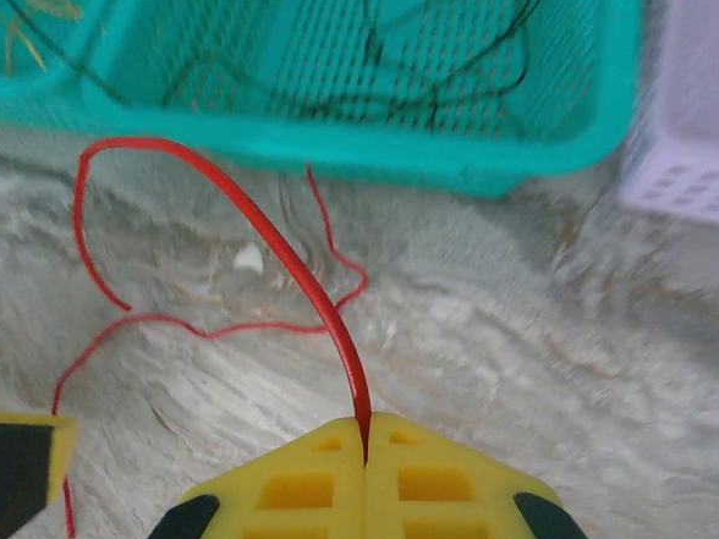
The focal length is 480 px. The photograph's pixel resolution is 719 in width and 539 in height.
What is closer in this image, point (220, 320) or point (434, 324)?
point (434, 324)

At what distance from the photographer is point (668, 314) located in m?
0.260

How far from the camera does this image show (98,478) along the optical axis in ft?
0.939

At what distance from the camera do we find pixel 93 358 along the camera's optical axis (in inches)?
12.24

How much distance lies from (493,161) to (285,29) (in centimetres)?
24.6

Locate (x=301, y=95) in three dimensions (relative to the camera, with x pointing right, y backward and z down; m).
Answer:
(-0.042, -0.341, -0.125)

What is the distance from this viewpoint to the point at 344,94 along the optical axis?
336mm

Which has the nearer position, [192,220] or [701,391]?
[701,391]

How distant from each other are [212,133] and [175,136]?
20 millimetres

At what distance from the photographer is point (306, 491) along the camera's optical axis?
74 mm

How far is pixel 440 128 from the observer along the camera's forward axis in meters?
0.316

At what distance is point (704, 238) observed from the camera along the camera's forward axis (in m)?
0.268

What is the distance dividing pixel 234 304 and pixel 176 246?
0.063 metres

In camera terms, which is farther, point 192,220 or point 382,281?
point 192,220

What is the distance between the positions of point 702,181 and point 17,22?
0.534m

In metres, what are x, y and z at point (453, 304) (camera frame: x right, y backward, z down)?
(0.055, -0.282, 0.021)

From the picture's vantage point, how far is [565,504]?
24.2cm
